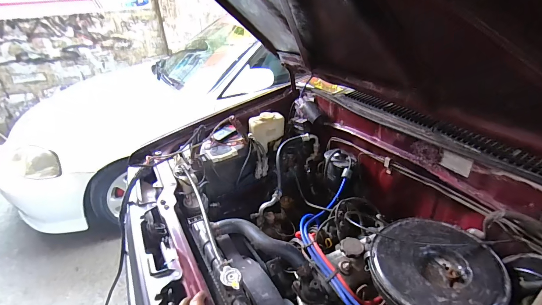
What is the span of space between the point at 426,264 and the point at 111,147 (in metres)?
1.64

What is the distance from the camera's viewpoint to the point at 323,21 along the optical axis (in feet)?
2.37

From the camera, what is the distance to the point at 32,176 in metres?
1.59

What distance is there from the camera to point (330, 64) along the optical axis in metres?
0.93

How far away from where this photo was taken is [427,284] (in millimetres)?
569

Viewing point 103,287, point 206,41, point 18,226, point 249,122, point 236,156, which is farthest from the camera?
point 206,41

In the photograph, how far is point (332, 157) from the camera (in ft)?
3.47

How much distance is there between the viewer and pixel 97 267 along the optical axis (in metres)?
1.56

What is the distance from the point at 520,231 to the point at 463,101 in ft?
1.00

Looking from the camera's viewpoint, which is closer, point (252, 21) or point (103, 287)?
point (252, 21)

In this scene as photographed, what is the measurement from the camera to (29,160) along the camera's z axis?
1.60m

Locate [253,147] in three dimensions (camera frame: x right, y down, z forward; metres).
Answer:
(-0.062, -0.017, 1.071)

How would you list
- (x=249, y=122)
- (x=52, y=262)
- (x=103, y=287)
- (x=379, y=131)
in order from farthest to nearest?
(x=52, y=262) → (x=103, y=287) → (x=249, y=122) → (x=379, y=131)

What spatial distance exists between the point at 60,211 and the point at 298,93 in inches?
57.14

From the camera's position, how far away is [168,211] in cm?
82.1

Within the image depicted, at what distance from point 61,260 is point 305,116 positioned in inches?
61.17

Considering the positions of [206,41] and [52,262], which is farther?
[206,41]

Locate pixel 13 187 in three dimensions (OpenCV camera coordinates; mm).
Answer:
(-1401, 189, 1603)

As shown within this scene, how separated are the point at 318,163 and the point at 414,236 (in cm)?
57.4

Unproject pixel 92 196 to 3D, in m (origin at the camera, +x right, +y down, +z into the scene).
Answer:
(-1.002, 0.247, 1.656)

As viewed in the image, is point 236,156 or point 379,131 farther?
point 236,156

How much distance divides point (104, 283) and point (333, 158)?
1311 millimetres

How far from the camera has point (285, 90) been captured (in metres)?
1.26
